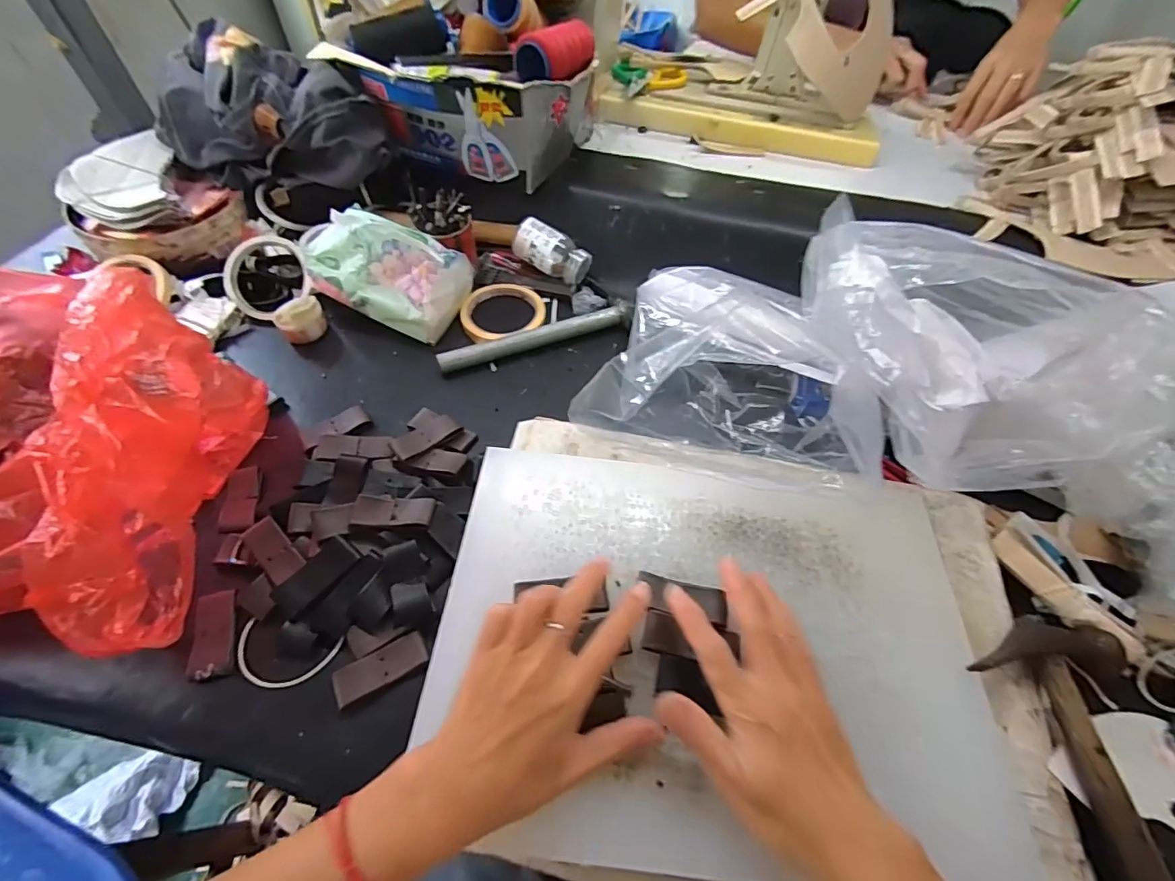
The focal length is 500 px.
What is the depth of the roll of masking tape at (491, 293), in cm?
57.0
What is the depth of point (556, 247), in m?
0.574
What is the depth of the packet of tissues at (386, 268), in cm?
53.9
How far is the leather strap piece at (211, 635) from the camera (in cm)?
35.8
